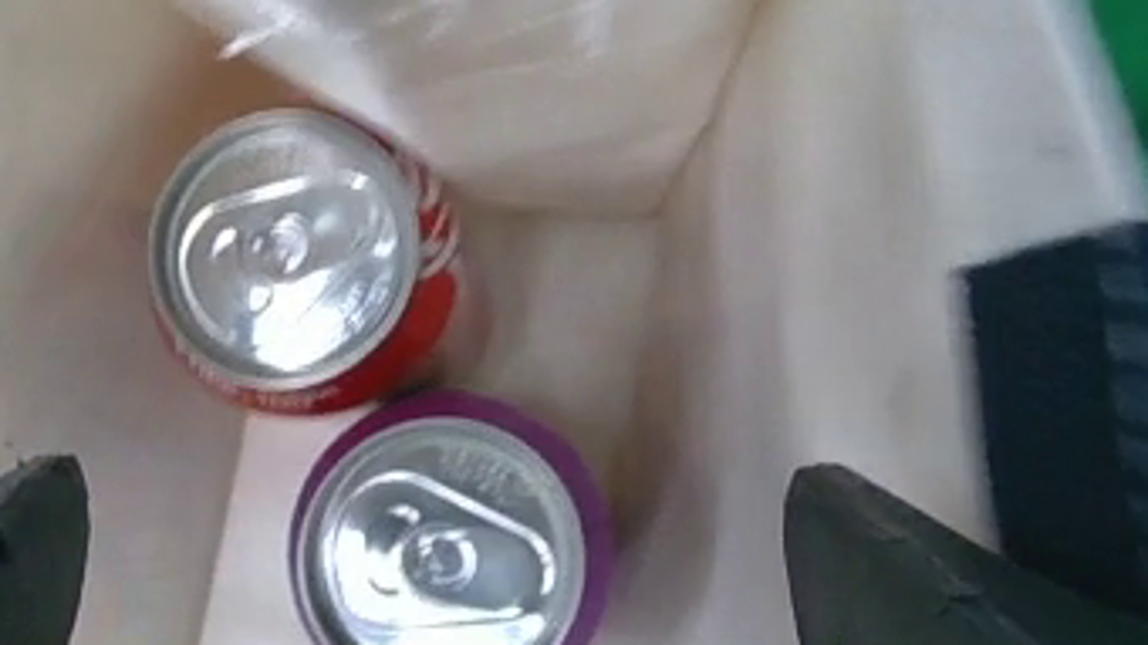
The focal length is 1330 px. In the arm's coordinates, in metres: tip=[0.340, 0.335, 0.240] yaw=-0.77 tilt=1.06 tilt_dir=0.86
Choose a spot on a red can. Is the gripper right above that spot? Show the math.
Red can: at (288, 261)
Spot straight below the gripper: (501, 529)
Offset right in the picture ≈ -0.040 m
Offset up in the picture ≈ 0.050 m
Picture right, in the arm's axes = (cos(yaw), sin(yaw)) = (cos(-0.77), sin(-0.77)) = (0.718, -0.696)
Picture up, in the arm's axes = (-sin(yaw), cos(yaw)) = (0.696, 0.718)
Move = offset right * picture right + offset up * picture up = -0.040 * (0.718, -0.696) + 0.050 * (0.696, 0.718) = (0.006, 0.064) m
Goal = tip + move = (0.340, 0.335) + (0.006, 0.064) = (0.346, 0.399) m
Length of the move = sqrt(0.006^2 + 0.064^2) = 0.064 m
Lined up (within 0.02 m)? 0.064 >= 0.02, so no
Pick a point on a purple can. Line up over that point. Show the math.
Purple can: at (447, 552)
Spot straight below the gripper: (501, 529)
Offset right in the picture ≈ -0.011 m
Offset up in the picture ≈ -0.005 m
Picture right, in the arm's axes = (cos(yaw), sin(yaw)) = (cos(-0.77), sin(-0.77)) = (0.718, -0.696)
Picture up, in the arm's axes = (-sin(yaw), cos(yaw)) = (0.696, 0.718)
Move = offset right * picture right + offset up * picture up = -0.011 * (0.718, -0.696) + (-0.005) * (0.696, 0.718) = (-0.011, 0.004) m
Goal = tip + move = (0.340, 0.335) + (-0.011, 0.004) = (0.329, 0.339) m
Length of the move = sqrt((-0.011)^2 + 0.004^2) = 0.012 m
Already lined up (within 0.02 m)? 0.012 < 0.02, so yes
